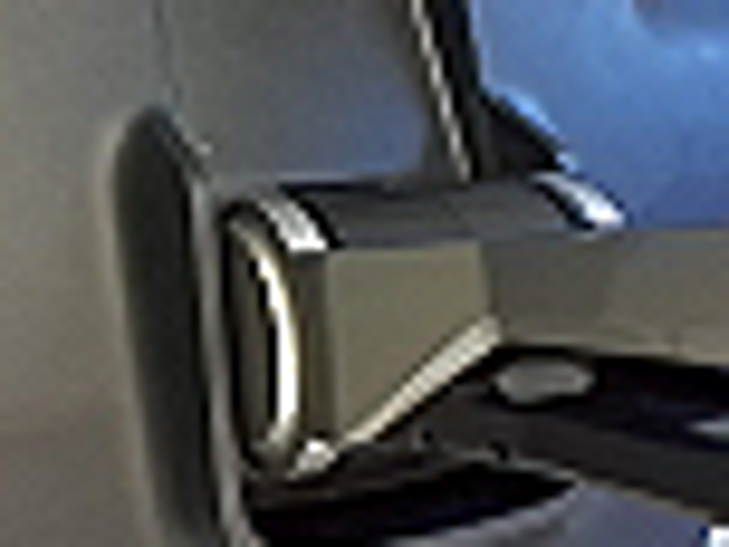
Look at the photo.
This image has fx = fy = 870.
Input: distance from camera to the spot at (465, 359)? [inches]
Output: 12.3 in
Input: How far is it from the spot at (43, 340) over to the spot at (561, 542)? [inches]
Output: 12.0 in
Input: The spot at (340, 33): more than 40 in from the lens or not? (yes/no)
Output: no
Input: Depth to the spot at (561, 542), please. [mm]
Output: 510 mm
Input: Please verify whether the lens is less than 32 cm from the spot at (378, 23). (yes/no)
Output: no
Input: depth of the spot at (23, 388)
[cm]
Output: 37.2 cm
